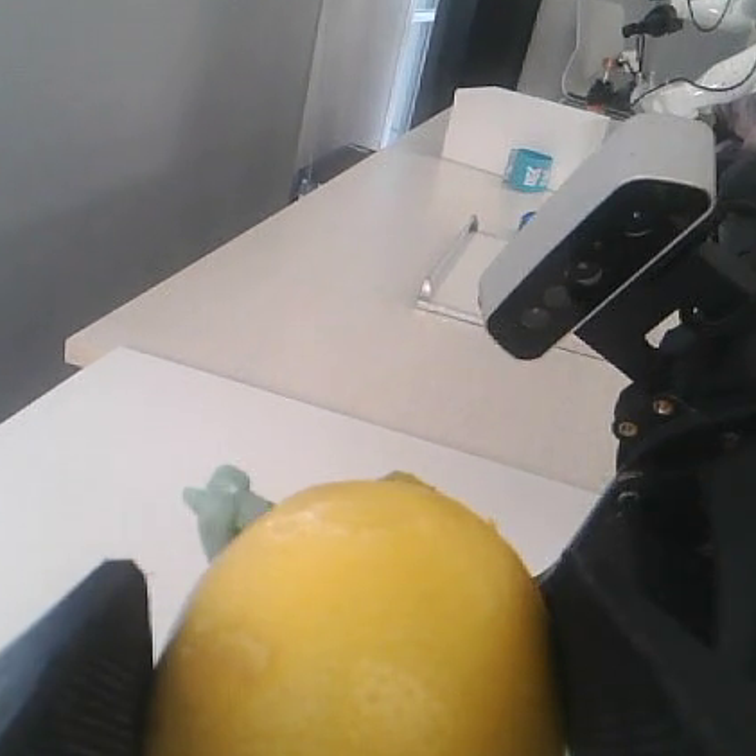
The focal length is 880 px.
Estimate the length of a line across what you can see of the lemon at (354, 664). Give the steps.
Real size ~ 4.8 cm
Edges: (160, 664), (548, 664)
Apparent size = 548 - 160 = 388 px
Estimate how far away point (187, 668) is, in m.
0.106
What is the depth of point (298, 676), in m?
0.098
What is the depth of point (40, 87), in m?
1.124
